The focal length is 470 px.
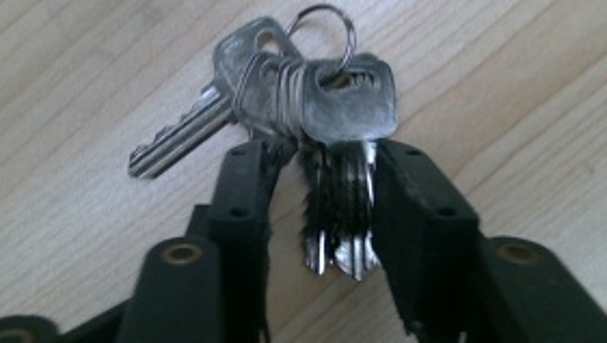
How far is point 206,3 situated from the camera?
0.387ft

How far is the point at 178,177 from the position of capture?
0.385ft

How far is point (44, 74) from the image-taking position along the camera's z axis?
11.7 cm

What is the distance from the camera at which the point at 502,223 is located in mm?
119

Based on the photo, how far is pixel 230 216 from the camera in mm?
72

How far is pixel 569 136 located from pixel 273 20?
0.079 metres

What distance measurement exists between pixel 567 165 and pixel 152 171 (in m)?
0.103

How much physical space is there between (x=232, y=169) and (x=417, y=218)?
0.033 meters

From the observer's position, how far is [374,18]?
119 mm

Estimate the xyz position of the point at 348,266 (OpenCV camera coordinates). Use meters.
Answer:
(0.010, 0.022, 0.112)

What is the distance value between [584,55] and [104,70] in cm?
12.1

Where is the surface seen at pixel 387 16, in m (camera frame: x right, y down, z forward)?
(0.021, -0.040, 0.119)

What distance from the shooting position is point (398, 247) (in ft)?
0.273

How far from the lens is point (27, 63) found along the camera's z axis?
117 millimetres

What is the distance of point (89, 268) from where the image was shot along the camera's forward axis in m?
0.117

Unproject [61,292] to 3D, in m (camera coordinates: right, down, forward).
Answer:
(-0.062, 0.031, 0.116)

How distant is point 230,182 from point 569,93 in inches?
3.56
